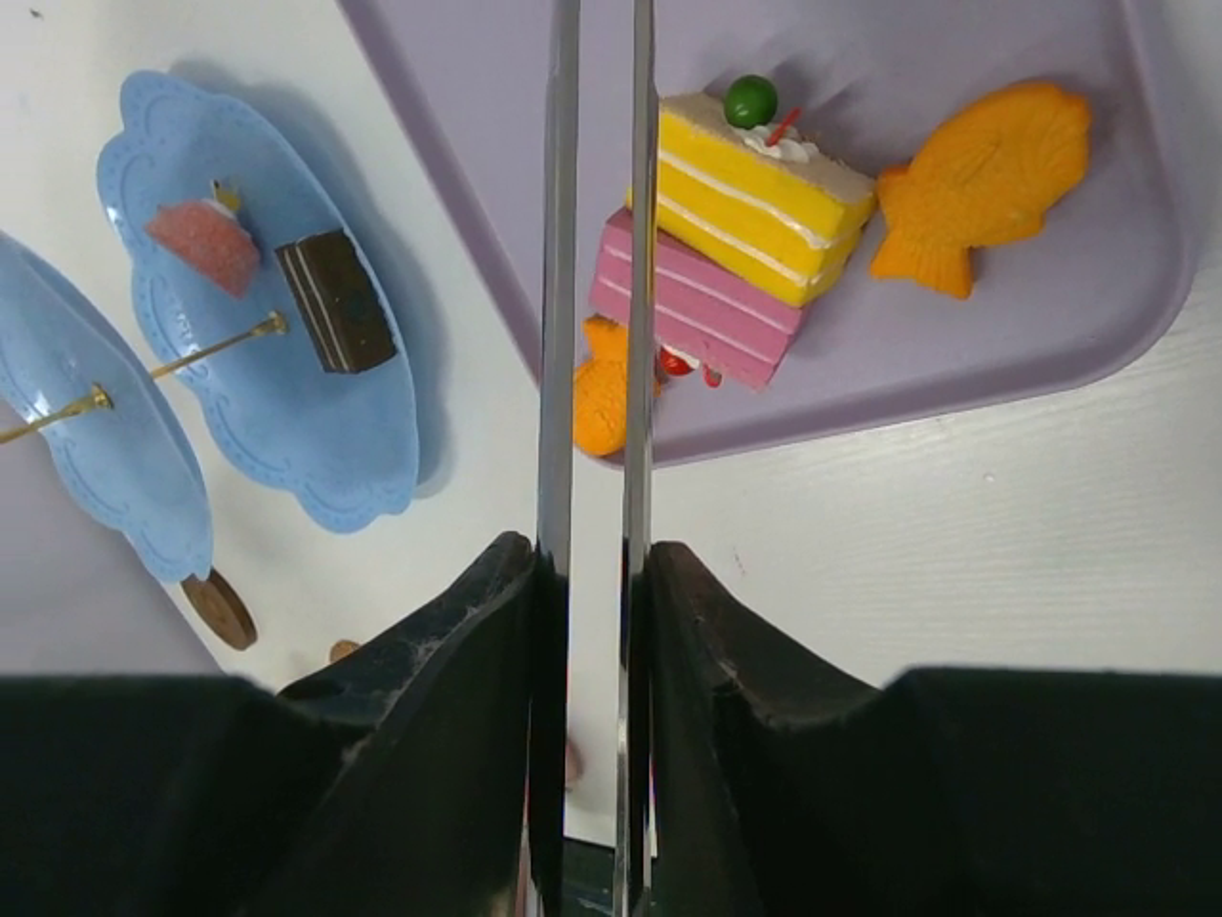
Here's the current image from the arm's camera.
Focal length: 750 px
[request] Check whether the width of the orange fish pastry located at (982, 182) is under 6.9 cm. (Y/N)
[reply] Y
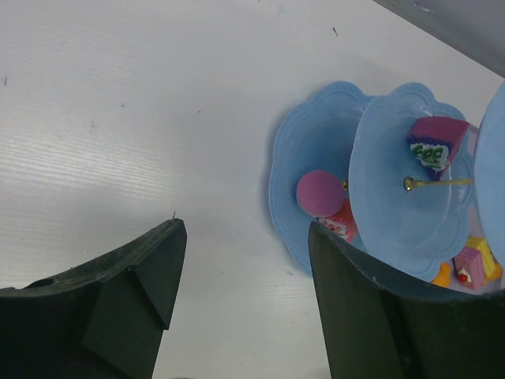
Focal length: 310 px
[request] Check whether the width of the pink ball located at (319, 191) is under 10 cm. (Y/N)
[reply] Y
